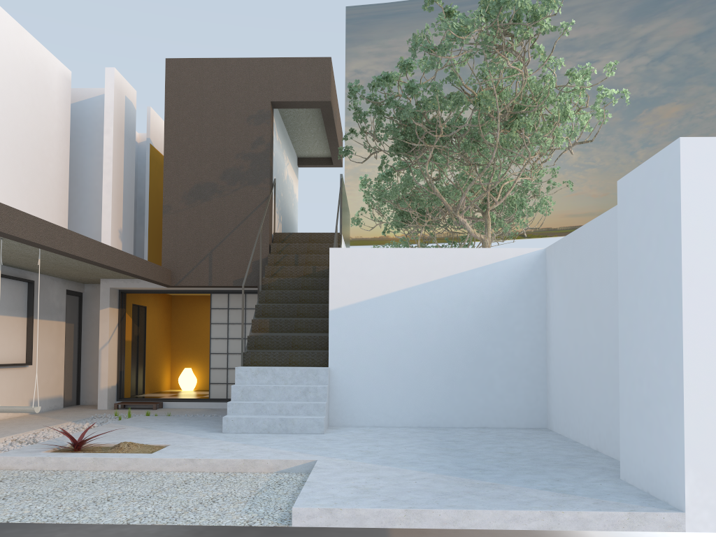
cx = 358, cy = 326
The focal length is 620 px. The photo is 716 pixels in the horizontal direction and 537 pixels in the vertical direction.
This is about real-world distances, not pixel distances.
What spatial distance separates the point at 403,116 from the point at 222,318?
15.1 feet

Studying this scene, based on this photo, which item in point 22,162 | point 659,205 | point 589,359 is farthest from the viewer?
point 22,162

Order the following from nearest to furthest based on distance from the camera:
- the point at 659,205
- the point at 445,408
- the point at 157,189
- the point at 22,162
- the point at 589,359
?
1. the point at 659,205
2. the point at 589,359
3. the point at 445,408
4. the point at 22,162
5. the point at 157,189

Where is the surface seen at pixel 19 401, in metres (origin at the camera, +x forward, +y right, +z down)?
(9.19, -5.03, 1.10)

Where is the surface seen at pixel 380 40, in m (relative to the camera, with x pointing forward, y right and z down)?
(22.48, 0.80, -10.44)

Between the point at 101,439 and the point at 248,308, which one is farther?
the point at 248,308

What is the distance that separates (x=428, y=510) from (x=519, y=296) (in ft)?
15.1

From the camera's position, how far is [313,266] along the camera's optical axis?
9.49 metres

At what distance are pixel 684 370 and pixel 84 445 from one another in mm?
5382

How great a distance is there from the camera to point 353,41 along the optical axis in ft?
74.3

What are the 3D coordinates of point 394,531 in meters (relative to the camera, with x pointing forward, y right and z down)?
(5.82, 0.35, 1.93)

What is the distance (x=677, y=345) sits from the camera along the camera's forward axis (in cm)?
375

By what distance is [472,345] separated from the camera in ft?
25.3

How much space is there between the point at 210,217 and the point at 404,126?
3.56 meters

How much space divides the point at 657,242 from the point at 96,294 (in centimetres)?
980

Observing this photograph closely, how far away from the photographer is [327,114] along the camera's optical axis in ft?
34.9

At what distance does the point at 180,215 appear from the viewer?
33.0ft

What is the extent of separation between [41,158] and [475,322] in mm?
7251

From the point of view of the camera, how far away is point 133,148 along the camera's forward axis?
37.3 ft

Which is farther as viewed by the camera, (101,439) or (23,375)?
(23,375)

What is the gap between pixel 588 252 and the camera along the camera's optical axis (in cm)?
619

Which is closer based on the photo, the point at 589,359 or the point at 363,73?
the point at 589,359

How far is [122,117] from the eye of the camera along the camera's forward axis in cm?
1083
